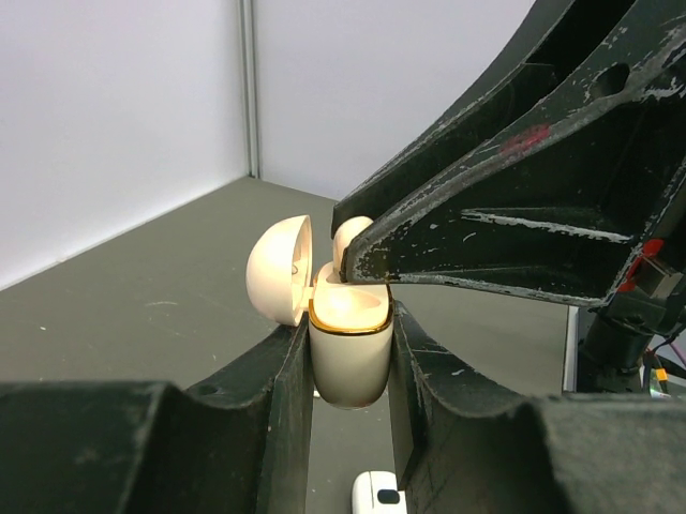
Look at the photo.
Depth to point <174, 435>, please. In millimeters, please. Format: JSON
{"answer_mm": 39}
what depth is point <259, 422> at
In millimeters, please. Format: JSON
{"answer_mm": 58}
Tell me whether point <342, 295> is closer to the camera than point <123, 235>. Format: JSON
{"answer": true}
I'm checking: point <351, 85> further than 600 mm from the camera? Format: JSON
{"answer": true}
